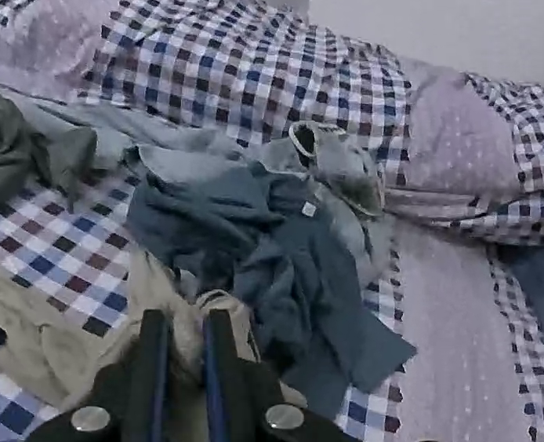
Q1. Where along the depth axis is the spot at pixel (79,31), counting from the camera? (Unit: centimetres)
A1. Roughly 85.0 cm.

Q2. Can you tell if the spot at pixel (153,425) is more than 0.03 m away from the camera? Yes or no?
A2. yes

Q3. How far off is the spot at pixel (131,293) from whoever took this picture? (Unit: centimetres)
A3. The spot at pixel (131,293) sits about 50.5 cm away.

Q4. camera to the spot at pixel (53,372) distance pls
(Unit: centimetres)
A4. I'd say 38.0 cm.

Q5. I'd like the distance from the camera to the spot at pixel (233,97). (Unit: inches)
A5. 35.1 in.

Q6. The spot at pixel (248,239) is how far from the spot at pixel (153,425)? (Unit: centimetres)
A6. Somewhere around 47.2 cm.

